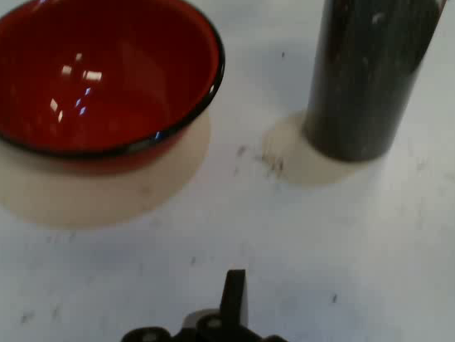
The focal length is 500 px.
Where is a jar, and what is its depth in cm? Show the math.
Pixel: (367, 72)
Opposite edges: (314, 66), (413, 83)
Span in pixels = √((413 - 314)² + (83 - 66)²) = 100 px
True span ≈ 6.0 cm
Depth = focal length × true span / span in pixels = 500 × 6.0 / 100 = 30.0 cm
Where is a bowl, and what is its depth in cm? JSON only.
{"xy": [95, 72], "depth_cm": 37.5}
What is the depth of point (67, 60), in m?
0.366
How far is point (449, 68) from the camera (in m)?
0.408
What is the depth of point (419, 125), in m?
0.371
